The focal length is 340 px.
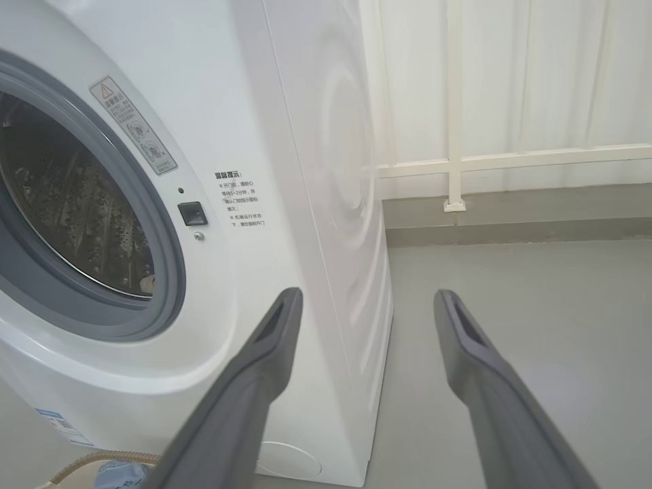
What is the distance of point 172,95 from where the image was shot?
0.25 metres

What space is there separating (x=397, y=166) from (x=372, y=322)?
0.73m

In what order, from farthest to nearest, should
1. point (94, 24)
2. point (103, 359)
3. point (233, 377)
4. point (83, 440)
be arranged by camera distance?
point (83, 440) > point (103, 359) > point (94, 24) > point (233, 377)

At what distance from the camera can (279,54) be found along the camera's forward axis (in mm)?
270

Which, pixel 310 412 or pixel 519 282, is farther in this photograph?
pixel 519 282

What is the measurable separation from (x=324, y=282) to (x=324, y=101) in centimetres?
19.0

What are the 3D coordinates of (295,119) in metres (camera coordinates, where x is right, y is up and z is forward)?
(-0.024, 0.105, 0.294)

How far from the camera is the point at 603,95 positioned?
0.90 metres

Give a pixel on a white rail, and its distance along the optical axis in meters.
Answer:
(569, 152), 0.967 meters

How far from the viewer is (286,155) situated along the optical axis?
0.27m

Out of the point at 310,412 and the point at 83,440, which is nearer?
the point at 310,412

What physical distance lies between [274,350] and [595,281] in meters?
0.95

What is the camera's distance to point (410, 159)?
1.15 meters

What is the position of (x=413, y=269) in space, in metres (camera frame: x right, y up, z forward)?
(0.271, -0.075, 0.999)

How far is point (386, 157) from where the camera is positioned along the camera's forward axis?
116.9cm

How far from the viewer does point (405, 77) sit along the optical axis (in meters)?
1.04

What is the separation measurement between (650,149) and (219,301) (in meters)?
1.24

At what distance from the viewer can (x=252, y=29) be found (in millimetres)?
234
